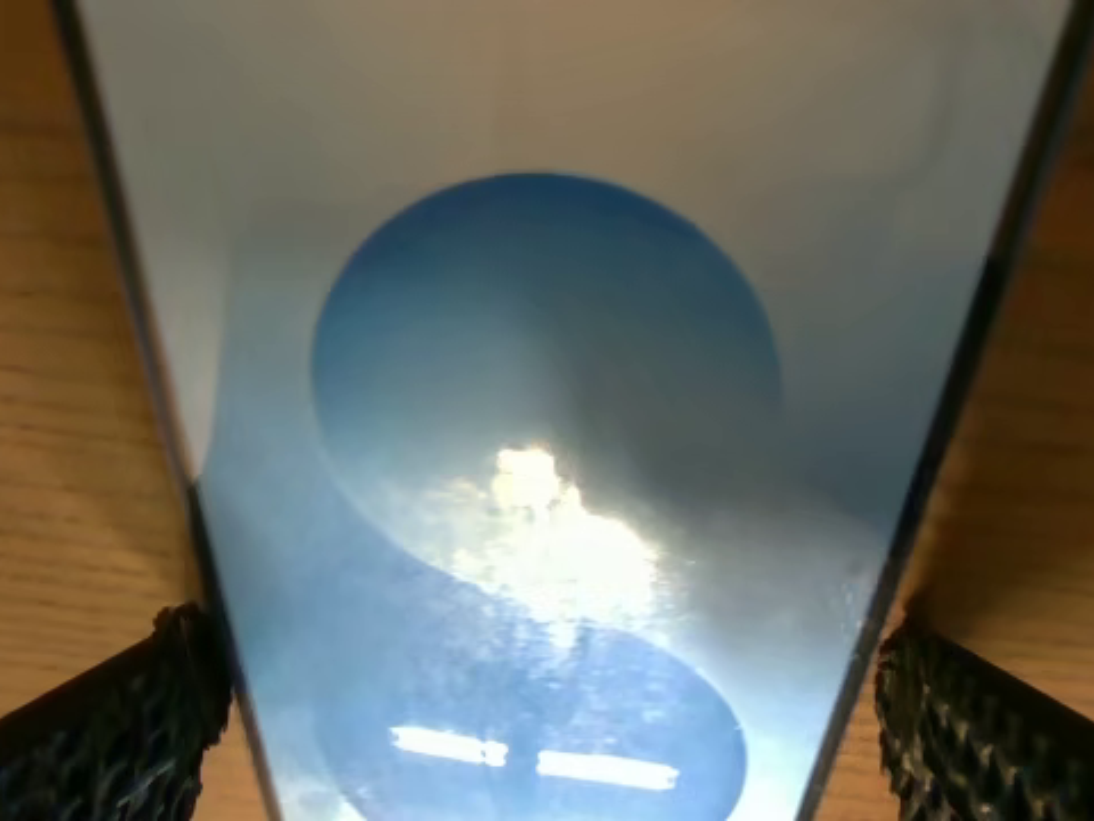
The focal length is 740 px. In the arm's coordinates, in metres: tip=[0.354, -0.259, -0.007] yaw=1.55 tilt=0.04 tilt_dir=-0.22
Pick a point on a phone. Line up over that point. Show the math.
Phone: pixel (566, 252)
Going straight down, the gripper lands at: (547, 673)
Offset right in the image ≈ 0.002 m
Offset up in the image ≈ 0.055 m
Image right, in the arm's axes = (cos(yaw), sin(yaw)) = (cos(1.55), sin(1.55)) = (0.021, 1.000)
Image up, in the arm's axes = (-sin(yaw), cos(yaw)) = (-1.000, 0.021)
Move = offset right × image right + offset up × image up = 0.002 × (0.021, 1.000) + 0.055 × (-1.000, 0.021) = (-0.055, 0.003) m
Goal = tip + move = (0.354, -0.259) + (-0.055, 0.003) = (0.299, -0.256) m
Length of the move = √((-0.055)² + 0.003²) = 0.055 m
Already lined up (within 0.02 m)? 0.055 ≥ 0.02, so no
